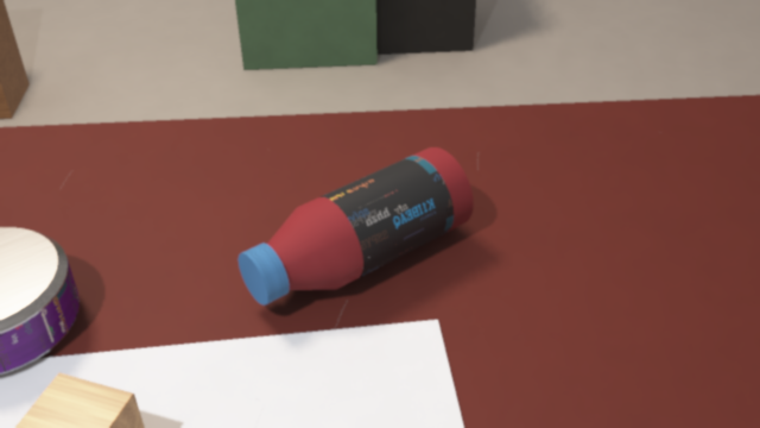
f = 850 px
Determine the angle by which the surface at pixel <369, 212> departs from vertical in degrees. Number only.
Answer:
57
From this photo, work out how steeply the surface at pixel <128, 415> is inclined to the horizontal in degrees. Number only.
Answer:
90
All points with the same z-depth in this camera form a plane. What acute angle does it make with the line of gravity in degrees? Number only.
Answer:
39
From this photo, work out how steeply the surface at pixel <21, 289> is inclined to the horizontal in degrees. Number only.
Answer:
0
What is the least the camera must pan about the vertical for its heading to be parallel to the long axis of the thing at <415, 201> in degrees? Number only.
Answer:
54
